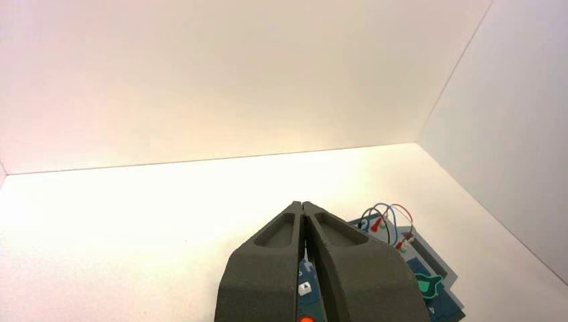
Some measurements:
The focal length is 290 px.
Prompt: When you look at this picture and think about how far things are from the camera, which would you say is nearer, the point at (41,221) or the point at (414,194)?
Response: the point at (41,221)

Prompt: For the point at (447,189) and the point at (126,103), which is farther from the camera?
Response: the point at (447,189)

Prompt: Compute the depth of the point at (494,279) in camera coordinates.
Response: 23.8 in

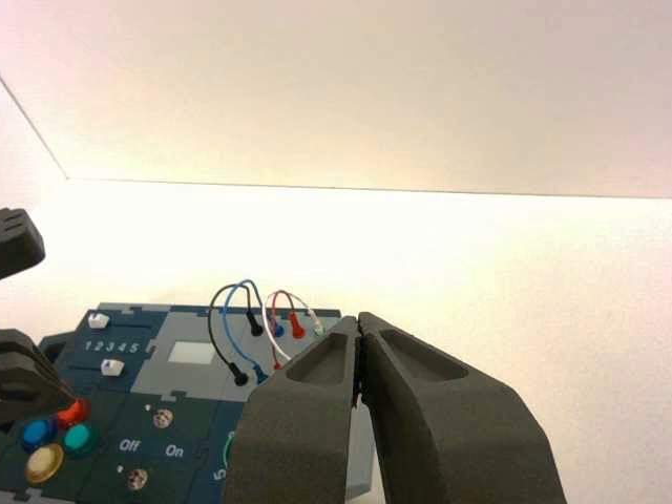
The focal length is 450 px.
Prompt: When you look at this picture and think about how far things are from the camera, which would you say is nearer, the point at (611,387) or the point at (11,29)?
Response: the point at (611,387)

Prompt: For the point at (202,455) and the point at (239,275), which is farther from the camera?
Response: the point at (239,275)

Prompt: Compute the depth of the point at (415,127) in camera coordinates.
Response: 24.8 in

